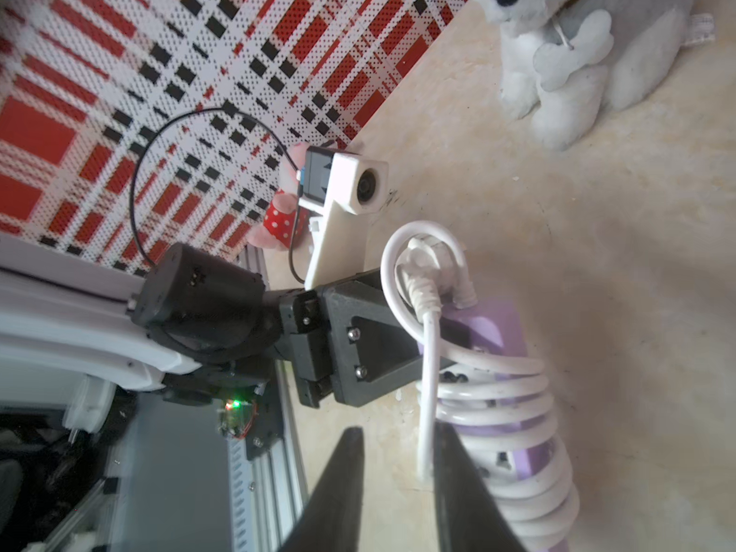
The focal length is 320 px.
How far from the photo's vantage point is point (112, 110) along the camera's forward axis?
0.504 m

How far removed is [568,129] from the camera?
0.918 ft

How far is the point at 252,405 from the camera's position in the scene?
474 mm

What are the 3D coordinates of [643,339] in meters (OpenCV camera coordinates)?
(0.202, 0.044, 0.216)

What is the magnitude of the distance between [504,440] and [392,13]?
24.72 inches

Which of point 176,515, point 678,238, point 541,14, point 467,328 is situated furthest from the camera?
point 176,515

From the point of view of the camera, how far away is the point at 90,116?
501 millimetres

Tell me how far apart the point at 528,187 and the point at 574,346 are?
15.8 centimetres

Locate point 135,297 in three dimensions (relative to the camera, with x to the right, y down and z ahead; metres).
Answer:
(-0.172, 0.015, 0.253)

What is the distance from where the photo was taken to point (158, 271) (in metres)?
0.237

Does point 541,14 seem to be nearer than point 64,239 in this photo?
Yes

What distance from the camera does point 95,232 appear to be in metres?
0.607

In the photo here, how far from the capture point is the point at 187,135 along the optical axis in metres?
0.555

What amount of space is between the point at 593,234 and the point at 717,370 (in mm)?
121

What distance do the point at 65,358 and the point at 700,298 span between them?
20.41 inches

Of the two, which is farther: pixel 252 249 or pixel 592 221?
pixel 252 249

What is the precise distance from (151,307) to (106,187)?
0.481 m

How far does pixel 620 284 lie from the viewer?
0.236m

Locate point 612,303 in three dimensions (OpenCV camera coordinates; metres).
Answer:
(0.194, 0.021, 0.236)

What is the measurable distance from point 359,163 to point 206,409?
1.812ft

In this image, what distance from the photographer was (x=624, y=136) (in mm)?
271

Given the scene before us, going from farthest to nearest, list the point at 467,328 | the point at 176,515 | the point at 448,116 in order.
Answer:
the point at 176,515 → the point at 448,116 → the point at 467,328

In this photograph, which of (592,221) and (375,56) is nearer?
(592,221)
